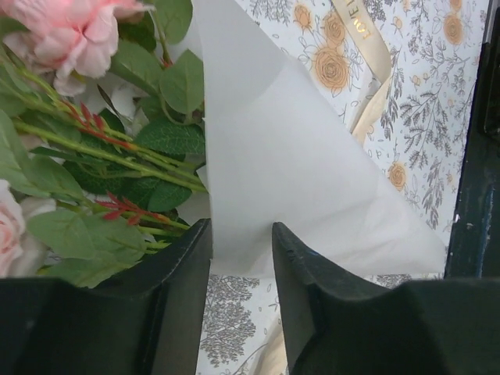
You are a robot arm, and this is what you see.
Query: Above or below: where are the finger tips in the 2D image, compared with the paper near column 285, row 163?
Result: below
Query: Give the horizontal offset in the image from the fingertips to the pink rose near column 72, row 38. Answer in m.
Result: 0.09 meters left
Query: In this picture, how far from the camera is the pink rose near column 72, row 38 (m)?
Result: 0.15 meters
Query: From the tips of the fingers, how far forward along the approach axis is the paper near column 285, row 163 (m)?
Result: 0.04 meters
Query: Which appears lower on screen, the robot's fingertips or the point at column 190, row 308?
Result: the point at column 190, row 308
